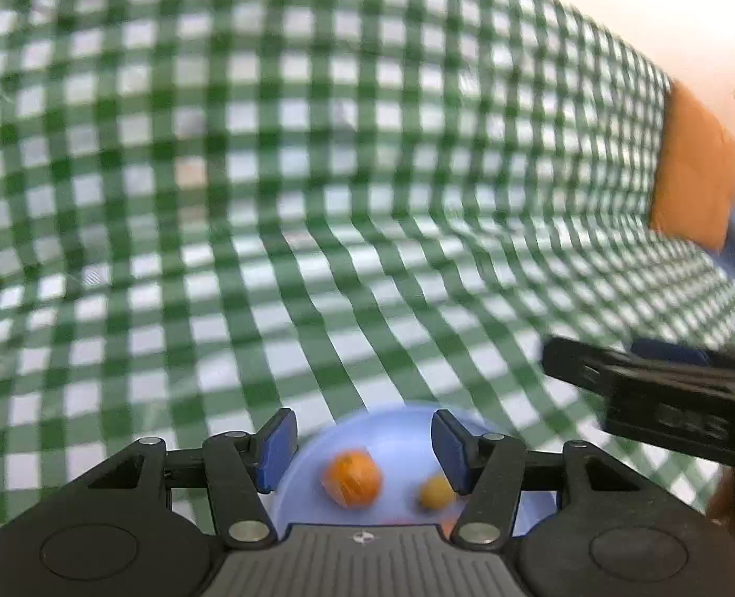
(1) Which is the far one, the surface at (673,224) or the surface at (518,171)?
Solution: surface at (673,224)
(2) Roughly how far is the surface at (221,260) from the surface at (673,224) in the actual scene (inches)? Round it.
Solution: 42
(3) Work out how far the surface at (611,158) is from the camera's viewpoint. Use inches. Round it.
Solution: 27
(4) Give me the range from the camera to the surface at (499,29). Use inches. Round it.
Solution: 18
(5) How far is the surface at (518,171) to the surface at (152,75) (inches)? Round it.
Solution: 22
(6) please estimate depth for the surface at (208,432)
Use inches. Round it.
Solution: 10
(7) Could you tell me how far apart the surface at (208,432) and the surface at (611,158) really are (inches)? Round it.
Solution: 34
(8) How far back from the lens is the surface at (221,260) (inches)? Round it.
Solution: 16
